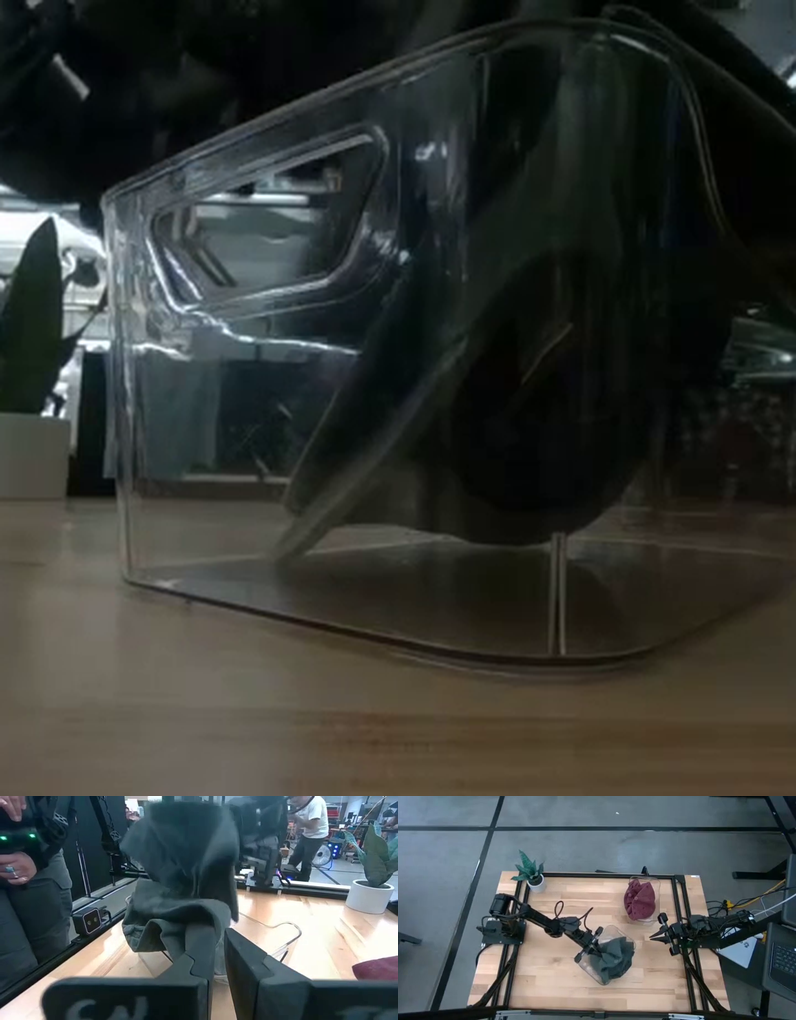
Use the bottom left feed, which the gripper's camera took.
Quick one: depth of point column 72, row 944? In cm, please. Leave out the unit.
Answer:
40.1
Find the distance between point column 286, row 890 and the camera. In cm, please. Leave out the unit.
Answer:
75.8
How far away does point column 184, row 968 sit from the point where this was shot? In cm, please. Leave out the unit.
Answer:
6.5
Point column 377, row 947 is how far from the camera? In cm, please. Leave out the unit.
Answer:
44.1
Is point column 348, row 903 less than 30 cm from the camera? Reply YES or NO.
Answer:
NO
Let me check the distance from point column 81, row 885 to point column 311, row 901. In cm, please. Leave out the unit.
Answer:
328.4
